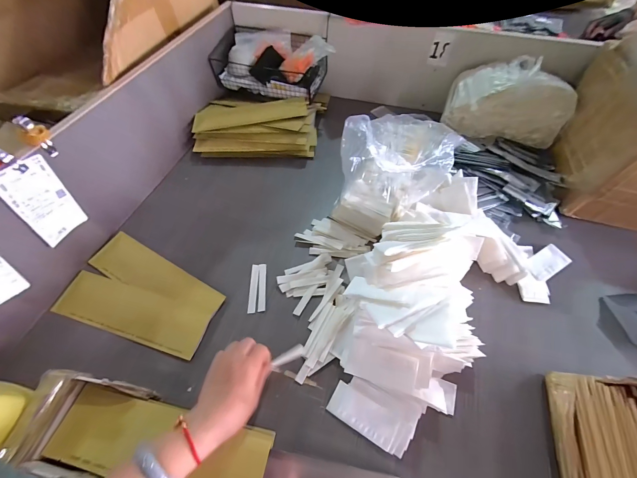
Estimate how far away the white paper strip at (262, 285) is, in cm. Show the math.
Opposite edges: (262, 263), (261, 312)
Actual span ~ 8.8 cm
Span in the image = sqrt((262 - 261)**2 + (312 - 263)**2) = 49 px
Focal length ~ 270 px
Distance = focal length * actual span / span in the image = 270 * 8.8 / 49 = 48.5 cm
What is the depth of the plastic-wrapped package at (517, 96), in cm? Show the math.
Opposite edges: (445, 101), (577, 101)
Actual span ~ 31.6 cm
Span in the image = 577 - 445 = 132 px
Distance = focal length * actual span / span in the image = 270 * 31.6 / 132 = 64.6 cm
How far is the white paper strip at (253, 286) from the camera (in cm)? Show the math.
Opposite edges: (255, 264), (251, 313)
Actual span ~ 9.0 cm
Span in the image = sqrt((255 - 251)**2 + (313 - 264)**2) = 49 px
Distance = focal length * actual span / span in the image = 270 * 9.0 / 49 = 49.6 cm
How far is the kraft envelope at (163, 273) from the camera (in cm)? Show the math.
Opposite edges: (104, 245), (213, 313)
Actual span ~ 23.6 cm
Span in the image = sqrt((213 - 104)**2 + (313 - 245)**2) = 128 px
Distance = focal length * actual span / span in the image = 270 * 23.6 / 128 = 49.8 cm
